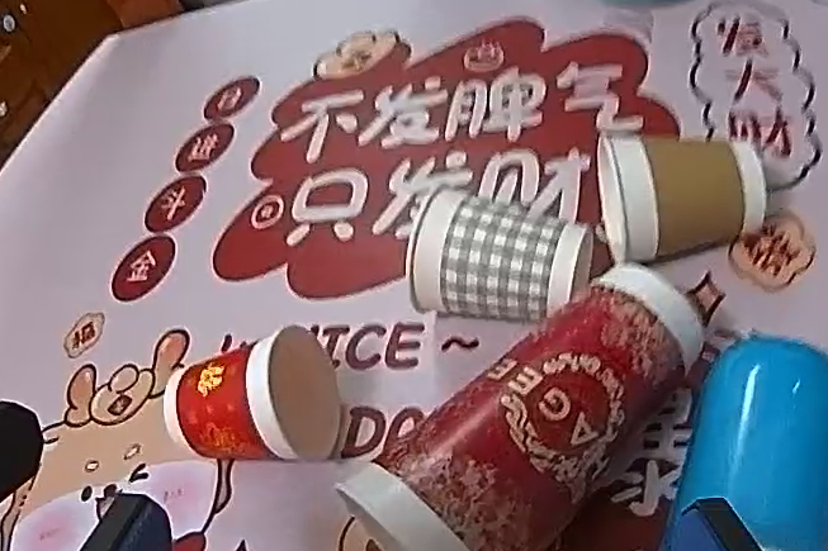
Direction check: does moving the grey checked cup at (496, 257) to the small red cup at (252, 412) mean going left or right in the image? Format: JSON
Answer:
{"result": "left"}
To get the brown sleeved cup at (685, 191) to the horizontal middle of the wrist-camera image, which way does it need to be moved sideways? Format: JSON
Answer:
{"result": "left"}
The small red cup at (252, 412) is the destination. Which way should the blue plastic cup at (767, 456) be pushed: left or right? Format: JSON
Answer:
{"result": "left"}
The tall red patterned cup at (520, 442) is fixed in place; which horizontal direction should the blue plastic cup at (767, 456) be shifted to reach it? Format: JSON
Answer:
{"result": "left"}
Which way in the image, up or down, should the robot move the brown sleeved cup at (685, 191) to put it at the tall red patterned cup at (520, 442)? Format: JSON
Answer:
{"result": "down"}
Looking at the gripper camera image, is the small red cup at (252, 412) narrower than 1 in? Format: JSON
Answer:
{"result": false}
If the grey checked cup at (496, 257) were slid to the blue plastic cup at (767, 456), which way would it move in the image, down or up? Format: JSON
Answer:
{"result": "down"}
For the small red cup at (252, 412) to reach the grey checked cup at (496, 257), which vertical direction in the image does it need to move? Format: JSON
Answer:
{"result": "up"}
